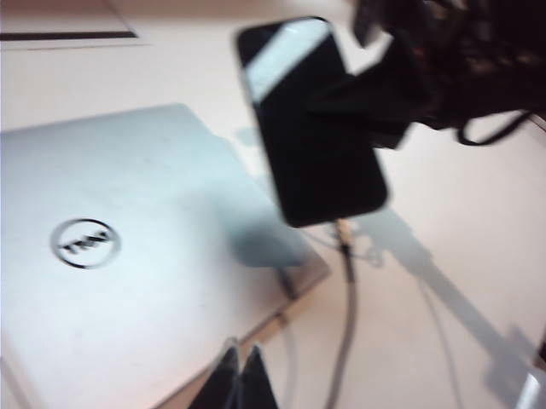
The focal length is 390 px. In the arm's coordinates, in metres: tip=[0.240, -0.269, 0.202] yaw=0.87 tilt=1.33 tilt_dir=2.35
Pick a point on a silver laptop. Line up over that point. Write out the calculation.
Silver laptop: at (147, 251)
Going straight down, the gripper lands: below the image
Error right in the image ≈ -0.037 m
Error up in the image ≈ 0.136 m
Image right, in the arm's axes = (cos(yaw), sin(yaw)) = (cos(0.87), sin(0.87)) = (0.645, 0.764)
Image up, in the arm's axes = (-sin(yaw), cos(yaw)) = (-0.764, 0.645)
Move = error right × image right + error up × image up = -0.037 × (0.645, 0.764) + 0.136 × (-0.764, 0.645) = (-0.128, 0.059) m
Target = tip + move = (0.240, -0.269) + (-0.128, 0.059) = (0.112, -0.210) m
Distance to move = √((-0.128)² + 0.059²) = 0.141 m
Lined up to begin with (within 0.02 m)? 0.141 ≥ 0.02, so no
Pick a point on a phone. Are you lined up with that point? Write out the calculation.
Phone: at (322, 161)
Going straight down, the gripper lands: below the image
Error right in the image ≈ 0.060 m
Error up in the image ≈ 0.177 m
Image right, in the arm's axes = (cos(yaw), sin(yaw)) = (cos(0.87), sin(0.87)) = (0.645, 0.764)
Image up, in the arm's axes = (-sin(yaw), cos(yaw)) = (-0.764, 0.645)
Move = error right × image right + error up × image up = 0.060 × (0.645, 0.764) + 0.177 × (-0.764, 0.645) = (-0.097, 0.160) m
Target = tip + move = (0.240, -0.269) + (-0.097, 0.160) = (0.143, -0.109) m
Distance to move = √((-0.097)² + 0.160²) = 0.187 m
Lined up (within 0.02 m)? 0.187 ≥ 0.02, so no
